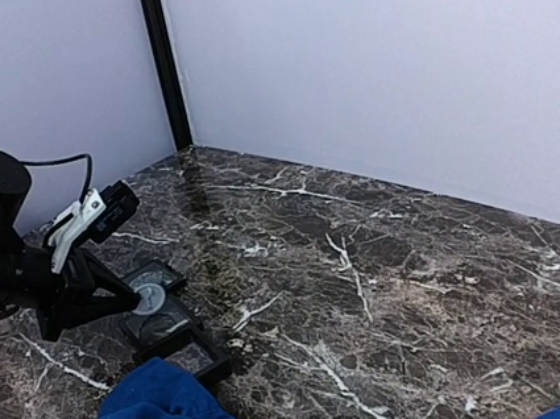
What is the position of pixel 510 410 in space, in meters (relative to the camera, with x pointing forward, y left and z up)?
(0.308, -0.190, -0.157)

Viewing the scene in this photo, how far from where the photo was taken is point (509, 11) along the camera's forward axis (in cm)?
46.1

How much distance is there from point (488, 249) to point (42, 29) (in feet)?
2.544

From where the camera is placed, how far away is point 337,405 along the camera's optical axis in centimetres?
34.4

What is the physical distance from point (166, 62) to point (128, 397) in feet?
2.373

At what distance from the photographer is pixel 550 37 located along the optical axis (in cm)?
44.3

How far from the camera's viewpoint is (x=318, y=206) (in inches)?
25.22

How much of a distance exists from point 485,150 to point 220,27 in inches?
19.70

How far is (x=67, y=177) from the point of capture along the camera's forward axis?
0.774 metres

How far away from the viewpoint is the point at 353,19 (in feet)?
1.982

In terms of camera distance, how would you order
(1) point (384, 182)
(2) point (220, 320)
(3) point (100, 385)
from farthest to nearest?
(1) point (384, 182)
(2) point (220, 320)
(3) point (100, 385)

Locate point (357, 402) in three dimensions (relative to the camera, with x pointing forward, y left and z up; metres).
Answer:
(0.343, -0.066, -0.157)

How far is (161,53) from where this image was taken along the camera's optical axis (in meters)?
0.873

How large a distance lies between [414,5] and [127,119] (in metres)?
0.582

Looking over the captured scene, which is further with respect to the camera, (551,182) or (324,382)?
(551,182)

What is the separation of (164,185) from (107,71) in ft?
0.841

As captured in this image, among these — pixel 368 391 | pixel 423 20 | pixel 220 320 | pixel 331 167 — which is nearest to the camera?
pixel 368 391

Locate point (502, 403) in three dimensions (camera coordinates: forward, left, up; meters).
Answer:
(0.314, -0.185, -0.154)

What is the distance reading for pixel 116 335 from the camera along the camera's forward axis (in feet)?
1.474

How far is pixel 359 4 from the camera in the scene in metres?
0.587

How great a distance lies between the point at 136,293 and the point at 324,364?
0.663 ft

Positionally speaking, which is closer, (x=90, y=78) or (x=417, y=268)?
(x=417, y=268)

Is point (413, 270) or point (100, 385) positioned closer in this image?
point (100, 385)
